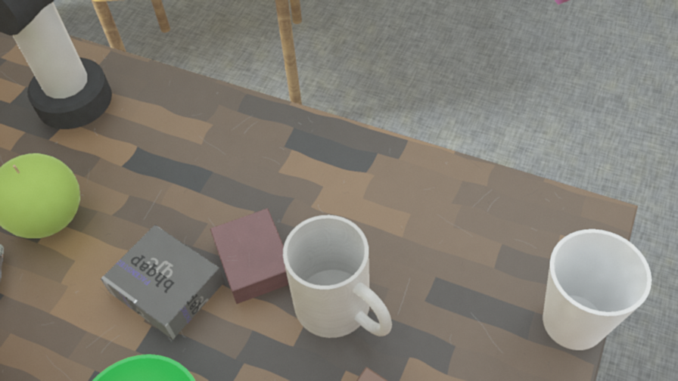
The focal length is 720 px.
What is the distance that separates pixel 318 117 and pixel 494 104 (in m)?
1.135

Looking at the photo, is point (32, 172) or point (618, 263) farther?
point (32, 172)

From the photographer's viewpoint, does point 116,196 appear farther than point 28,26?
Yes

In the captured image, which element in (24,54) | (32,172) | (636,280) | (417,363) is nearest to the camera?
(636,280)

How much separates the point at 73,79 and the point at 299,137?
0.251m

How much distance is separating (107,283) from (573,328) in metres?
0.409

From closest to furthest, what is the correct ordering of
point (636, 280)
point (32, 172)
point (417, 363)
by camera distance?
point (636, 280) → point (417, 363) → point (32, 172)

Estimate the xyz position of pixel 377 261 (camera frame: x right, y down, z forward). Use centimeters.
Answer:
(3.7, 6.8, 68.6)

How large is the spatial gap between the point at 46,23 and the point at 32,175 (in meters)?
0.156

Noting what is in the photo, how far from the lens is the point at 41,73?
750 mm

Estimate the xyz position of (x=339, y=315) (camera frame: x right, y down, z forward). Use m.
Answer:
(0.000, 0.106, 0.608)

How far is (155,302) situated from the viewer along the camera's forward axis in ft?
2.095

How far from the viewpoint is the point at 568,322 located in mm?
581

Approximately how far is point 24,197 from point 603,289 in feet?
1.736

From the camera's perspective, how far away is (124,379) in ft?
2.009

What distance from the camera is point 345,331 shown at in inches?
25.09

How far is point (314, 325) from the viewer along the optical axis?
0.628 meters

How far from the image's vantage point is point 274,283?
2.171 feet

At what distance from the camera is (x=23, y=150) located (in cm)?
78.7

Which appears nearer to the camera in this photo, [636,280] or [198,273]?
[636,280]

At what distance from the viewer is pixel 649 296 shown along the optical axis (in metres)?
1.510

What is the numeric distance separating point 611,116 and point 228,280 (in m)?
1.416

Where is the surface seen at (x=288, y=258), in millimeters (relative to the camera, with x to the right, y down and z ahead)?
(-42, 57, 599)
